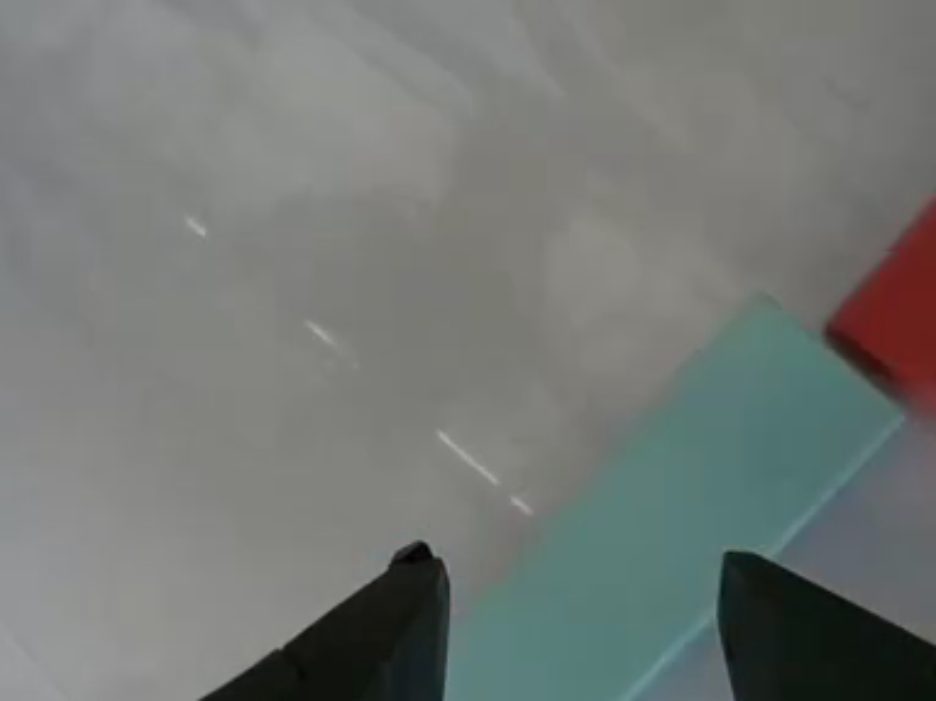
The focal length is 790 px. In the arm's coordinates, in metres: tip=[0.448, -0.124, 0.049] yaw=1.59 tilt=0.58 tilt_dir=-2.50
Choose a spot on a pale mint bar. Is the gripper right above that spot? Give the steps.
Pale mint bar: pixel (705, 514)
Spot straight below the gripper: (621, 575)
Offset right in the picture: about 0.014 m
Offset up in the picture: about 0.010 m
Picture right, in the arm's axes = (cos(yaw), sin(yaw)) = (cos(1.59), sin(1.59)) = (-0.019, 1.000)
Picture up, in the arm's axes = (-sin(yaw), cos(yaw)) = (-1.000, -0.019)
Move = offset right * picture right + offset up * picture up = 0.014 * (-0.019, 1.000) + 0.010 * (-1.000, -0.019) = (-0.010, 0.014) m
Goal = tip + move = (0.448, -0.124) + (-0.010, 0.014) = (0.438, -0.110) m
Distance to move = sqrt((-0.010)^2 + 0.014^2) = 0.017 m
Lined up (within 0.02 m)? 0.017 < 0.02, so yes
